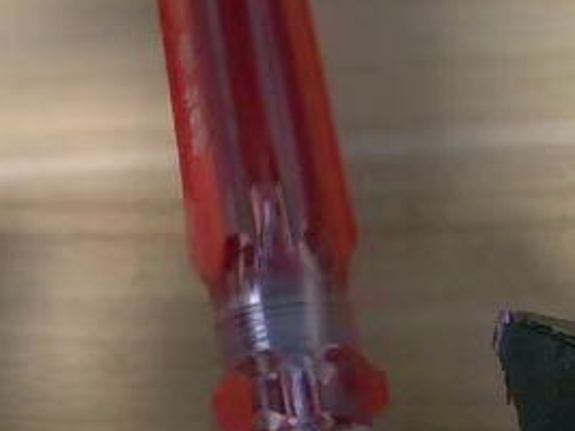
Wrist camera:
[request] How far into the scene is the red handle near (257, 160), counting from the camera?
1. 11.5 cm 2. 5.7 cm
[reply] 1. 11.5 cm
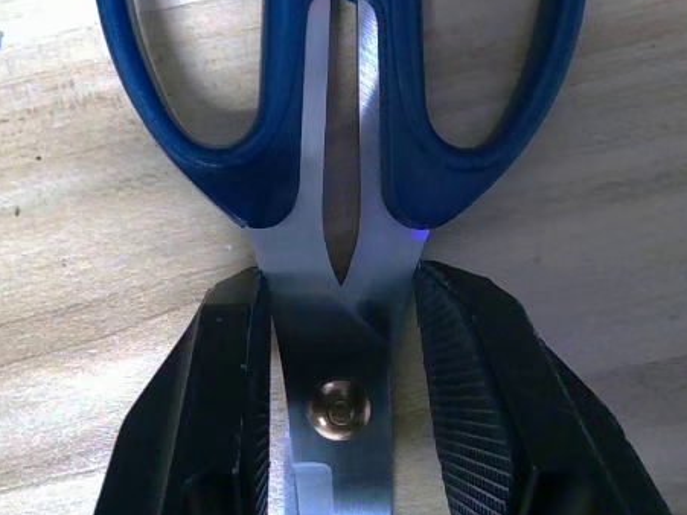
[request] How far into the scene is the blue-handled scissors near (335, 93), counting from the camera?
1. 21.4 cm 2. 10.5 cm
[reply] 2. 10.5 cm
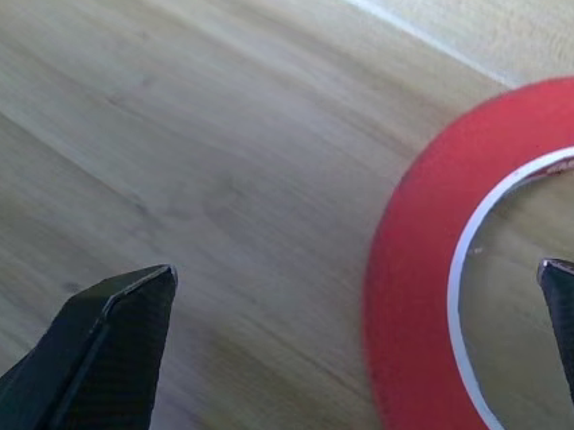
[request] How far into the scene is the spot at pixel (431, 388), counting from the camera?
1. 6.5 cm 2. 10.8 cm
[reply] 2. 10.8 cm
